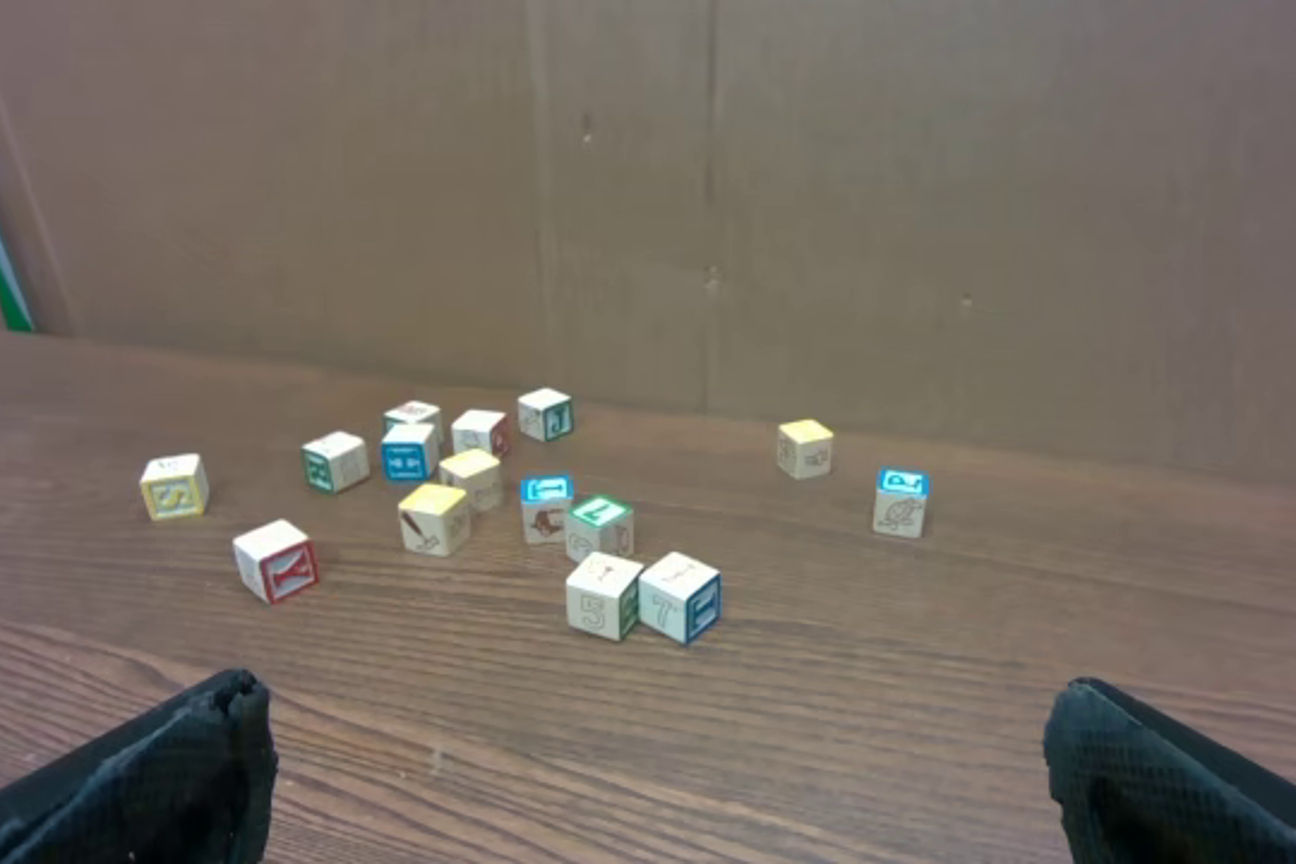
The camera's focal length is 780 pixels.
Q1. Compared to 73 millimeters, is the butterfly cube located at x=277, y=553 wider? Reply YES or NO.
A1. NO

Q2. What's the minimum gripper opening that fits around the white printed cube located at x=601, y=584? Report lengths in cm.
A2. 3.5 centimeters

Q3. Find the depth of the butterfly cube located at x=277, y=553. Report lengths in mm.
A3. 416 millimeters

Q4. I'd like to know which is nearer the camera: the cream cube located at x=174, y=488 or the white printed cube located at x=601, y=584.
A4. the white printed cube

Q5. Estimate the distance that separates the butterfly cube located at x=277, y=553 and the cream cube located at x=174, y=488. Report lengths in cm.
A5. 13.8 centimeters

